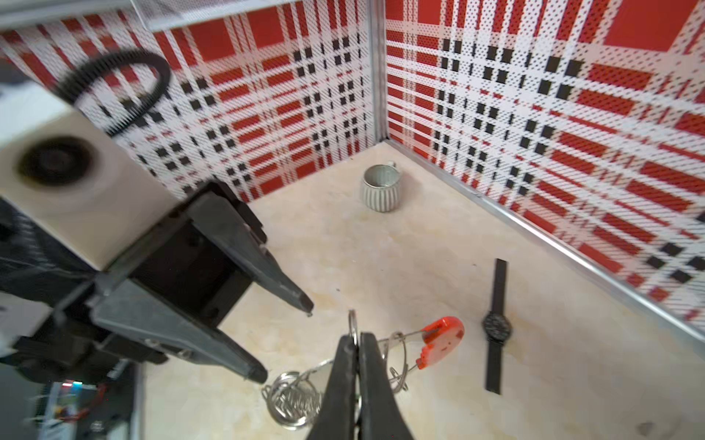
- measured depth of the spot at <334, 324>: 427 mm
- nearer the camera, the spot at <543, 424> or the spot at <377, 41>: The spot at <543, 424>
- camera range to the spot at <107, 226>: 118 mm
